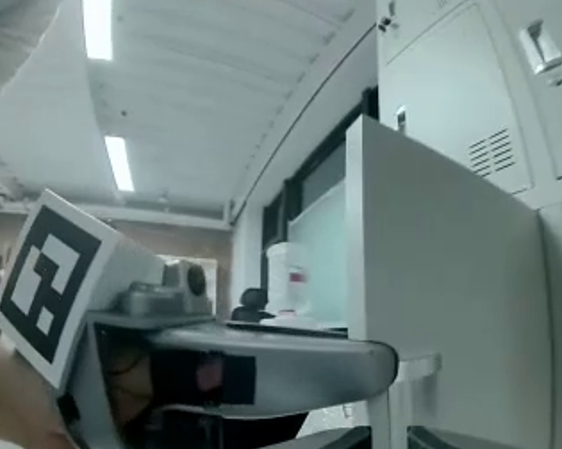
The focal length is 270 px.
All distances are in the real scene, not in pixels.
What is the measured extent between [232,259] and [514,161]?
4630 mm

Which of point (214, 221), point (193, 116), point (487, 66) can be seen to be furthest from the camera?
point (214, 221)

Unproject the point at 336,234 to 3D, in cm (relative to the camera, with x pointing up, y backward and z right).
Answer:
(-7.4, -228.4, 45.3)

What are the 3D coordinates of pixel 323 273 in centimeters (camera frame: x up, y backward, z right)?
(-43.0, -239.9, 36.7)

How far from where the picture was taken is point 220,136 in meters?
3.303

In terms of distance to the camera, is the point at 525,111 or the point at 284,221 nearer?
the point at 525,111

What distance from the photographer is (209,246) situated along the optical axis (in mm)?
4799

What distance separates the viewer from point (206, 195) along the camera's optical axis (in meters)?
4.668

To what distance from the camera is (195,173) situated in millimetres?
4052

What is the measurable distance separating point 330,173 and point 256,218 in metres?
1.896

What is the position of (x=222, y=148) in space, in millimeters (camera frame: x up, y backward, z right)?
(912, -3522, -725)

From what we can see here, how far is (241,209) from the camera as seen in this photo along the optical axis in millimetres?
4553

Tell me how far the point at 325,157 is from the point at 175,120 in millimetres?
1640

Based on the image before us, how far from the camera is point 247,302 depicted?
8.141ft

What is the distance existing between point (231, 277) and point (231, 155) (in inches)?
80.15

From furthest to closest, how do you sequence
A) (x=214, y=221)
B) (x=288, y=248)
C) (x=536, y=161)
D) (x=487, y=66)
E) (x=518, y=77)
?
(x=214, y=221) > (x=288, y=248) > (x=487, y=66) > (x=518, y=77) > (x=536, y=161)

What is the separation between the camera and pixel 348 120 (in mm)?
2400

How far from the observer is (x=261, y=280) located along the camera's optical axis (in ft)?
13.176

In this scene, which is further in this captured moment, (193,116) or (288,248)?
(193,116)

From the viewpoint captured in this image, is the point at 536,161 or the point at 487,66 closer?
the point at 536,161

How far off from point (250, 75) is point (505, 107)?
253.6 centimetres

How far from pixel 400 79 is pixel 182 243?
4.558m

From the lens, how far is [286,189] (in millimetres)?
3516
